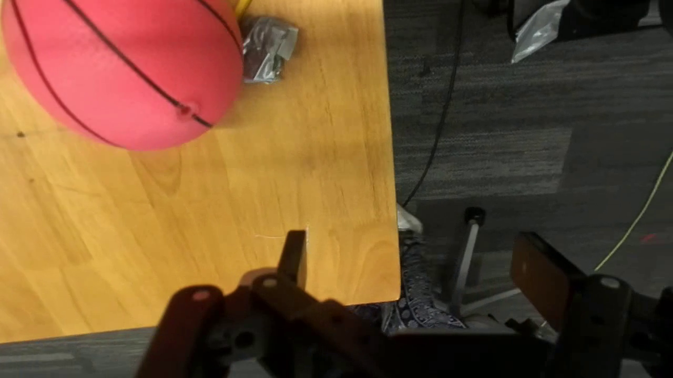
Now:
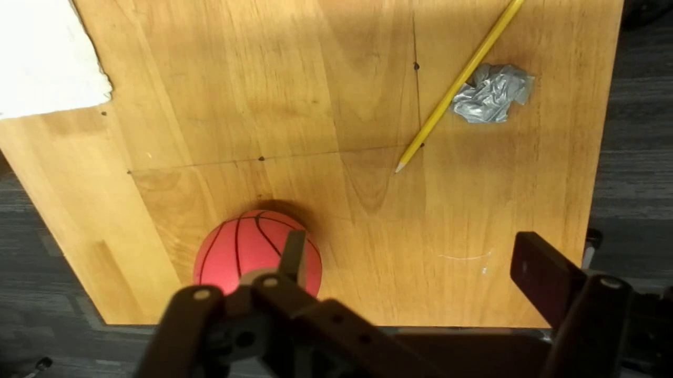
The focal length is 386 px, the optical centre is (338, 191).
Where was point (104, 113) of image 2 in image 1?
out of view
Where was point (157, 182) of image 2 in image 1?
out of view
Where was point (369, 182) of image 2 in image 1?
[159, 157]
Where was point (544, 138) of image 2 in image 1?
[333, 99]
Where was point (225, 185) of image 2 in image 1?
out of view
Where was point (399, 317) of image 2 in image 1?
hidden
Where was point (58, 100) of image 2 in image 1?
out of view
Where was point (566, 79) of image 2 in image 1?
[341, 33]
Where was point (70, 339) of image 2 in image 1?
out of view
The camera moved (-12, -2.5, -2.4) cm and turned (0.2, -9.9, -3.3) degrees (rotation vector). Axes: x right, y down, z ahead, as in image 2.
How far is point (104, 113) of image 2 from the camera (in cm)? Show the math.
Same point in image 1: out of view, so can't triangulate
Estimated depth: about 37.8 cm
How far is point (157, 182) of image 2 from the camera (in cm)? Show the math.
Same point in image 1: out of view, so can't triangulate
Estimated depth: about 40.8 cm
